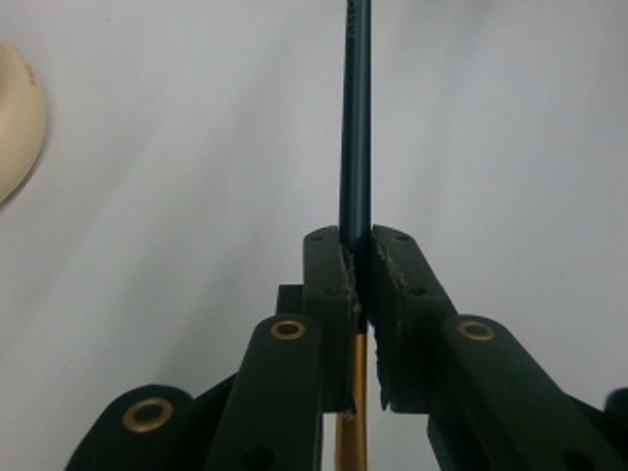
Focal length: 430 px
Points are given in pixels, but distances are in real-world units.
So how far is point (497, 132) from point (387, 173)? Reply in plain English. distance from point (497, 132) to point (387, 173) is roughly 6.5cm
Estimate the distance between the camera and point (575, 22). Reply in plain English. Along the camera's viewing axis, point (575, 22) is 25.0cm out.
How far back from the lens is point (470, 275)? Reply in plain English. The scene depth at point (470, 275) is 19.1cm.
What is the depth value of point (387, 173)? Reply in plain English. Point (387, 173) has a depth from the camera of 20.5cm.
